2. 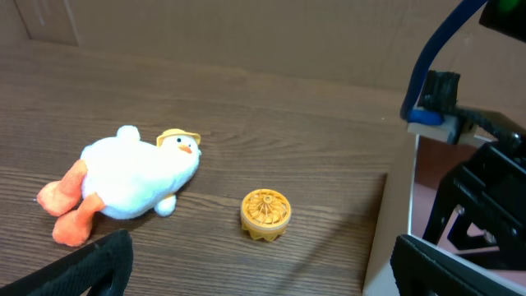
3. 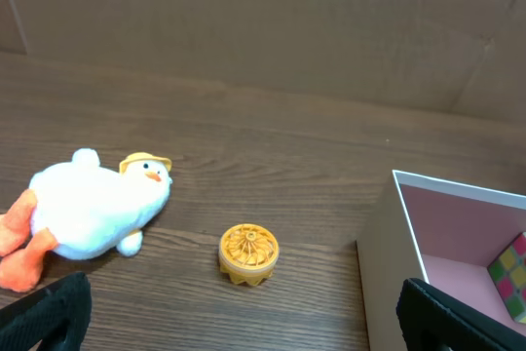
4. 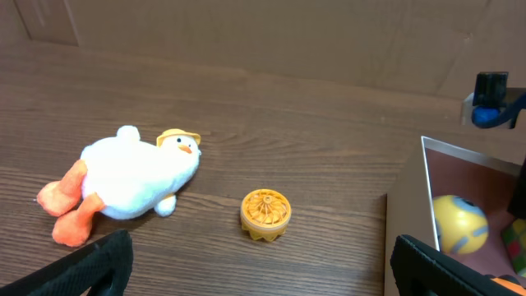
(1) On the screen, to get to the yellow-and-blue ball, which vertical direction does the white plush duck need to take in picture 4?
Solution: Down
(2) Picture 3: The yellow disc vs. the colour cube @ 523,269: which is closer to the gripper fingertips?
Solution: The yellow disc
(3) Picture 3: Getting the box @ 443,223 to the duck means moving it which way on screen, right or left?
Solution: Left
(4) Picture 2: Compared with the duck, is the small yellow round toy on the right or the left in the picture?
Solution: Right
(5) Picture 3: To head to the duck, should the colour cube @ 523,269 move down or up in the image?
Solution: Up
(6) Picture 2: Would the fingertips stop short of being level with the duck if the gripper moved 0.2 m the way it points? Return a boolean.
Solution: False
